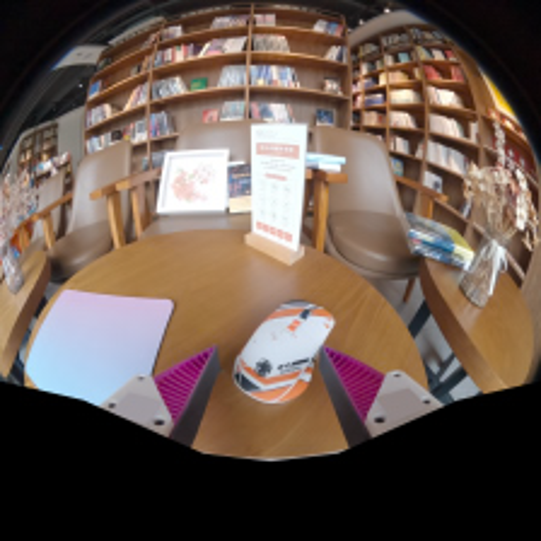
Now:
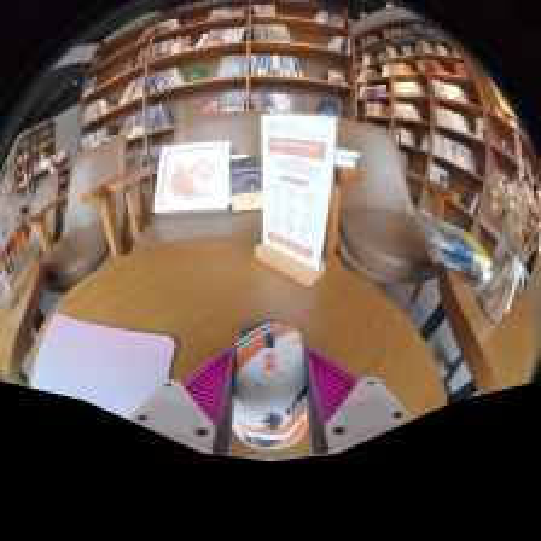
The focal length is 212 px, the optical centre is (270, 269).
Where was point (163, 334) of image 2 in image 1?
[163, 298]
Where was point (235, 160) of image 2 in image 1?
[232, 166]
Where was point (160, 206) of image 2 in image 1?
[163, 207]
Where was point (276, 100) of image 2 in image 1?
[274, 110]
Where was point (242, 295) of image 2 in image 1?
[232, 271]
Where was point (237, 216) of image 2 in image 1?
[234, 217]
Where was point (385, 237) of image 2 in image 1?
[371, 236]
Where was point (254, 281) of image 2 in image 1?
[243, 261]
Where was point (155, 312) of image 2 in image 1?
[158, 284]
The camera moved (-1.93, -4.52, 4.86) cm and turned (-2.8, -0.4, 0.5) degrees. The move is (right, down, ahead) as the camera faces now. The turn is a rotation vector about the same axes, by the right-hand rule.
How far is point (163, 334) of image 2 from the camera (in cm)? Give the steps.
Match in image 1: (163, 298)
Lens distortion: too large to triangulate
Depth by eye ≈ 21.1 cm
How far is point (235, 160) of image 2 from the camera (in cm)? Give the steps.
Match in image 1: (232, 166)
Lens distortion: too large to triangulate
Depth by eye ≈ 70.8 cm
